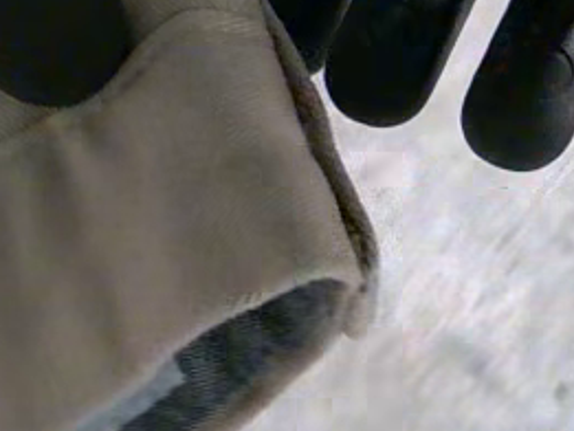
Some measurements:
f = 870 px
What's the camera depth reading for point (x=561, y=210)? Give it in cm. -> From where the picture was taken, point (x=561, y=210) is about 71.3 centimetres away.
Estimate the camera's range to point (x=559, y=205). Give it in cm. -> Along the camera's viewing axis, point (x=559, y=205) is 71.4 centimetres out.
What is the distance between the camera and point (x=557, y=247)? Give it in cm. -> By my estimate, point (x=557, y=247) is 70.6 centimetres from the camera.
Depth estimate for point (x=385, y=326), please. Give it in cm. -> The distance between the lens and point (x=385, y=326) is 70.2 centimetres.
